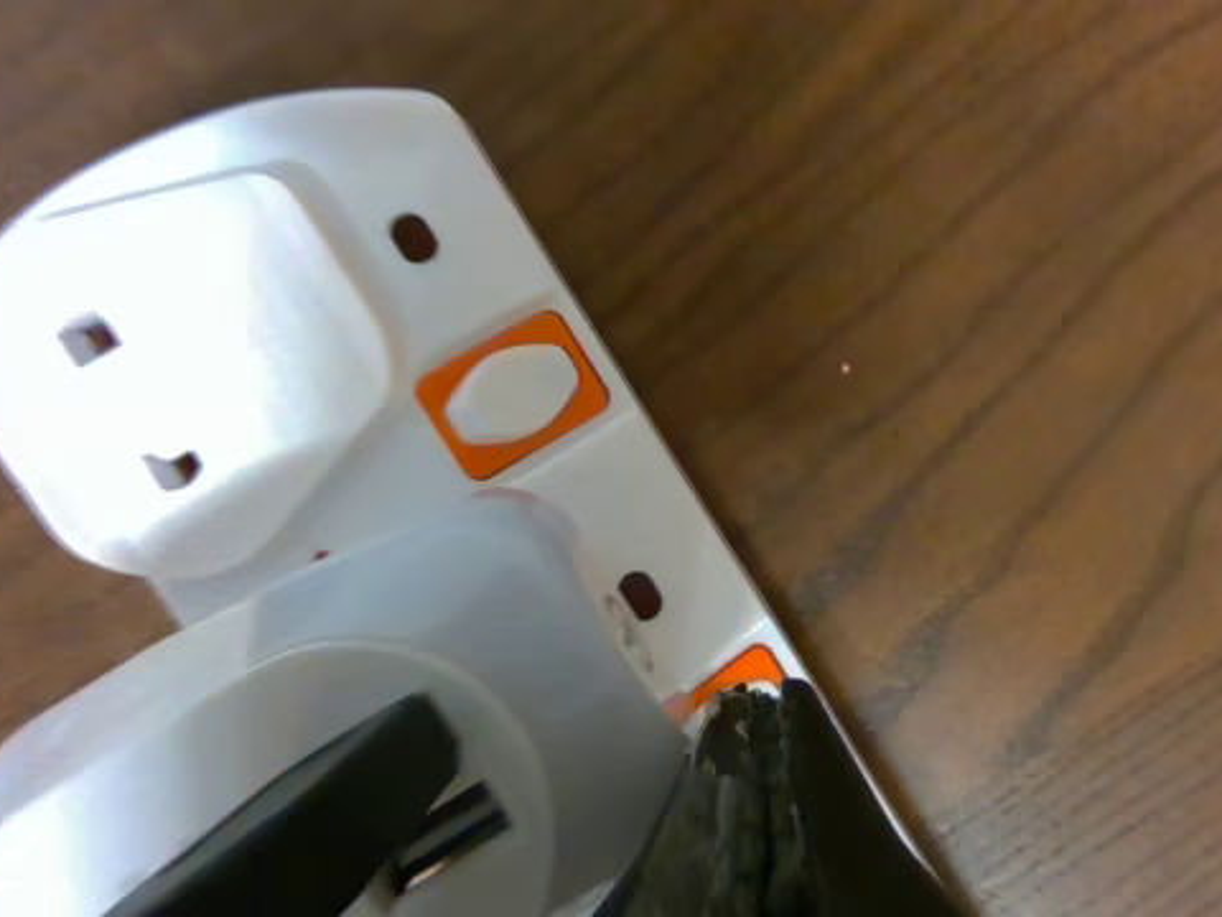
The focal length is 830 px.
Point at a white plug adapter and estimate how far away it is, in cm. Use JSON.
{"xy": [166, 360], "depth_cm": 10.0}
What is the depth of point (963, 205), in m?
0.134
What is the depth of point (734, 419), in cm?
13.3
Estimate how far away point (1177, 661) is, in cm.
14.0
